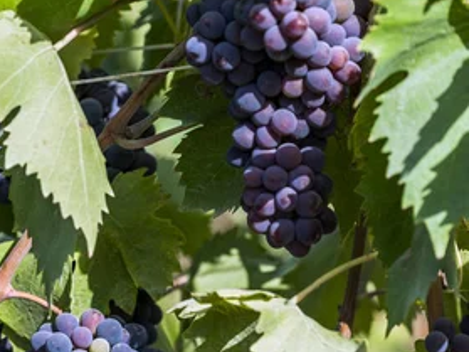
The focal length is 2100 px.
Question: What's the depth of the thin brown branch at [138, 98] in this frame? Give it in m. Leave out the unit.
Answer: 1.33

Question: What's the spatial distance between the grape leaf at [39, 120] and the surface at [145, 211]? Give it in m. Leave out the unit.
Answer: 0.19

Question: Checking: how far is the grape leaf at [39, 120] from my camera right now? Give it in m. Leave out the unit.
Answer: 1.22

